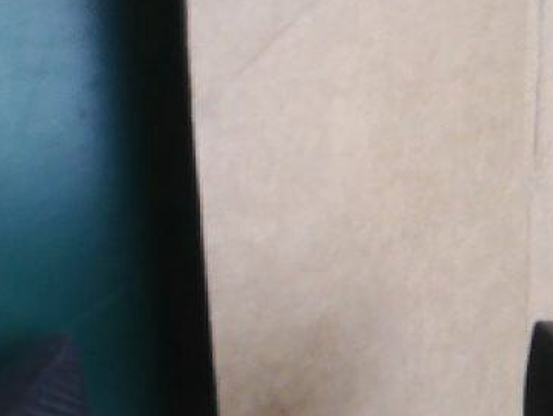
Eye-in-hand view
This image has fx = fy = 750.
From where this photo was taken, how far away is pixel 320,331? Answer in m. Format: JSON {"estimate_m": 0.162}
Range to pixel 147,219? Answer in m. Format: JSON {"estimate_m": 0.138}
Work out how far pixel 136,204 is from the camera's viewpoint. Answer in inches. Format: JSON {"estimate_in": 5.4}
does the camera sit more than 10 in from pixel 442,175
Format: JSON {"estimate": false}
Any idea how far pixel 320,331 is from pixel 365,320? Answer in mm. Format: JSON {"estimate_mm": 13}
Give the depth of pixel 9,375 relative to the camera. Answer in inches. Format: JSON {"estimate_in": 4.0}
